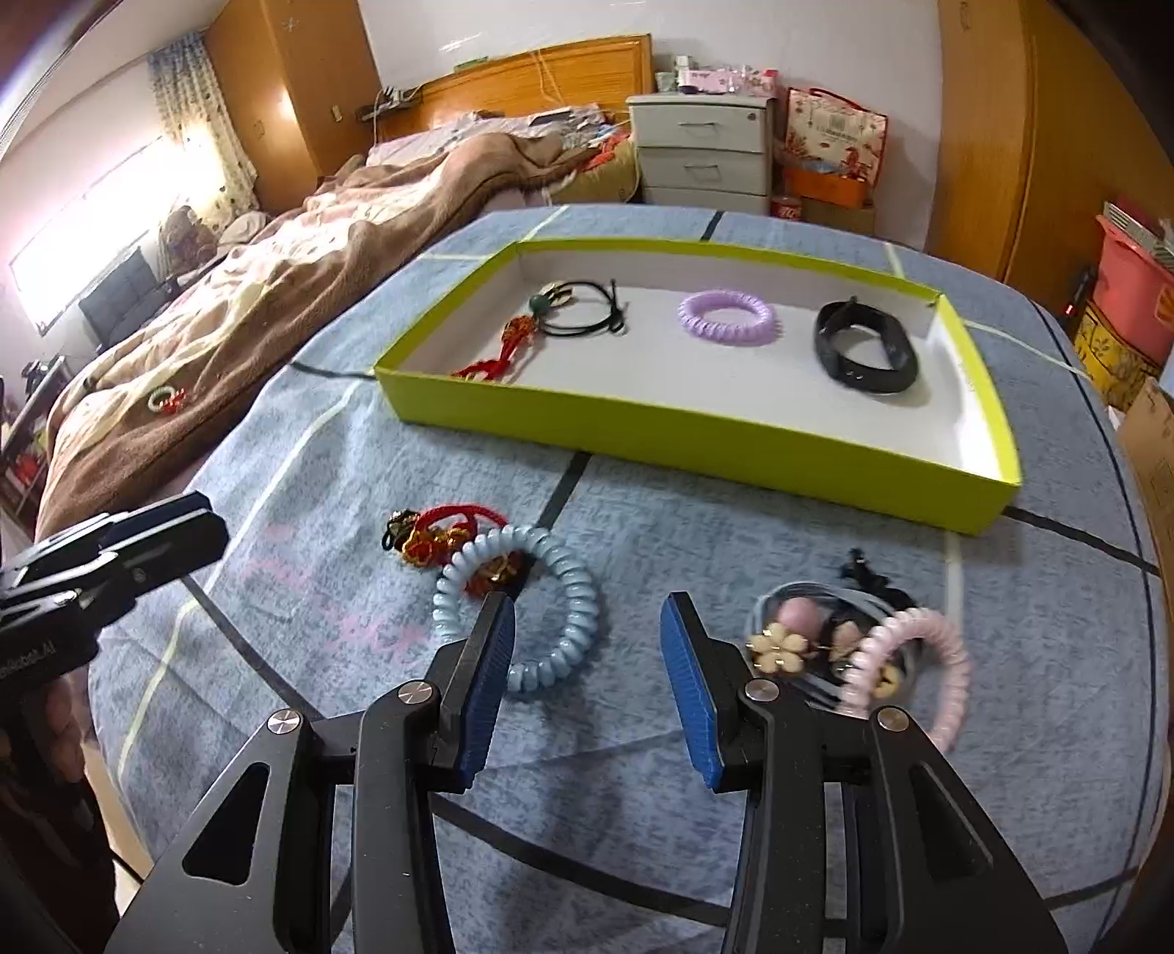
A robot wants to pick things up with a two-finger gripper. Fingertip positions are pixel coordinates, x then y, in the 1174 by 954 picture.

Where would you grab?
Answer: [[795, 327], [933, 382]]

